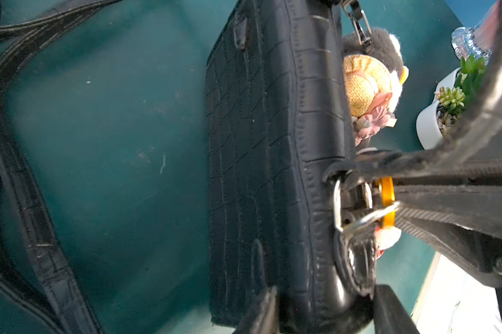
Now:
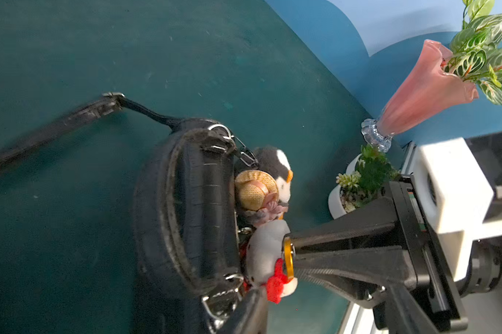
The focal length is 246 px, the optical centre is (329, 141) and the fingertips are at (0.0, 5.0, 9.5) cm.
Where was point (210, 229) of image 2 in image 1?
[329, 119]
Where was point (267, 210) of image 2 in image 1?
[372, 119]
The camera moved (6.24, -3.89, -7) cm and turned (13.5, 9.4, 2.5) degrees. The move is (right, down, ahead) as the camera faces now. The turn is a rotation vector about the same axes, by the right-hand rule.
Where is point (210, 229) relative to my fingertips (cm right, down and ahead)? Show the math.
In image 1: (329, 119)
Lens distortion: small
With the camera's turn undone = (329, 119) rotated by (-13.5, -9.4, -2.5) degrees = (288, 178)
Parallax in x = 288 − 210 = 78 px
Pixels from centre = 288 − 329 = -41 px
Depth = (focal length × move right − pixels from centre × move ahead) ÷ parallax = (246 × 6.24 − (-41) × (-7)) ÷ 78 = (1535.04 − 287) ÷ 78 = 1248.04 ÷ 78 = 16.0 cm
Right of the camera ≈ -7.7 cm
Down from the camera ≈ 5.3 cm
Offset = (right, down, depth) − fingertips = (-7.7, 5.3, 16.0) − (0.0, 5.0, 9.5) = (-7.7, 0.3, 6.5) cm
If I closed now, would that point be between the fingertips? no
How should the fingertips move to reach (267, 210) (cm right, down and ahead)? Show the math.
In image 1: (372, 119)
Lens distortion: small
With the camera's turn undone = (372, 119) rotated by (-13.5, -9.4, -2.5) degrees = (331, 176)
Parallax in x = 331 − 267 = 64 px
Pixels from centre = 331 − 329 = 2 px
Depth = (focal length × move right − pixels from centre × move ahead) ÷ parallax = (246 × 6.24 − 2 × (-7)) ÷ 64 = (1535.04 − (-14)) ÷ 64 = 1549.04 ÷ 64 = 24.2 cm
Right of the camera ≈ -6.1 cm
Down from the camera ≈ 6.3 cm
Offset = (right, down, depth) − fingertips = (-6.1, 6.3, 24.2) − (0.0, 5.0, 9.5) = (-6.1, 1.3, 14.7) cm
If I closed now, would that point be between the fingertips? no
